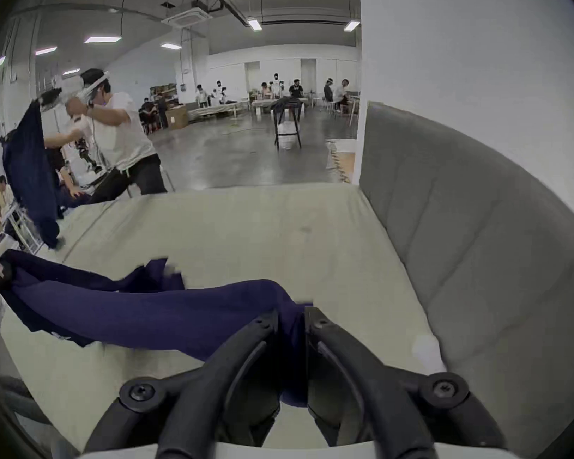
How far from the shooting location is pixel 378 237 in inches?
23.67

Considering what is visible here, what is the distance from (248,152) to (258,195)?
2.359 metres

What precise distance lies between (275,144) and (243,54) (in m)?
4.910

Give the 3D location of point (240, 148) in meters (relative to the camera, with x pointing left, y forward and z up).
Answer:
(0.776, 3.110, 1.339)

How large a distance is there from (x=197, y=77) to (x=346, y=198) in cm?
767.1

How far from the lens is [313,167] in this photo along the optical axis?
7.442ft

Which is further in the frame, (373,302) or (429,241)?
(373,302)

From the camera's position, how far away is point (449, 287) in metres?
0.295

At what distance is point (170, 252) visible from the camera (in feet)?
1.914

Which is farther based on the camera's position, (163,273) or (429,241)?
(163,273)

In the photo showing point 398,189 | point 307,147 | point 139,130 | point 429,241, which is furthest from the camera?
point 307,147

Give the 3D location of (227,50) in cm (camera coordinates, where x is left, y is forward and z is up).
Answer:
(209.6, 478.4, 598.6)

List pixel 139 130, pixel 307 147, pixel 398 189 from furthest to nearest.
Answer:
pixel 307 147 > pixel 139 130 > pixel 398 189

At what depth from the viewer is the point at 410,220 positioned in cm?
44.3

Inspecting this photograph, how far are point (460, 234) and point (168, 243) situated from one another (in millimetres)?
800

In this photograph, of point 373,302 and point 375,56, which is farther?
point 375,56

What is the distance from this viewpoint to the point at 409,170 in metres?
0.425

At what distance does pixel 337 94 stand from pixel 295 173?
5.093m

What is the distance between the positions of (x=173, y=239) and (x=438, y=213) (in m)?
0.775

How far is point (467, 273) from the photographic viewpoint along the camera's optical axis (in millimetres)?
248

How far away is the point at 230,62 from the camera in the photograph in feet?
16.589

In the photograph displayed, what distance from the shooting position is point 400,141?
0.447m

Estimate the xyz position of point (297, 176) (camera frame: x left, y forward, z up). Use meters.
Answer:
(-0.108, 2.100, 0.565)
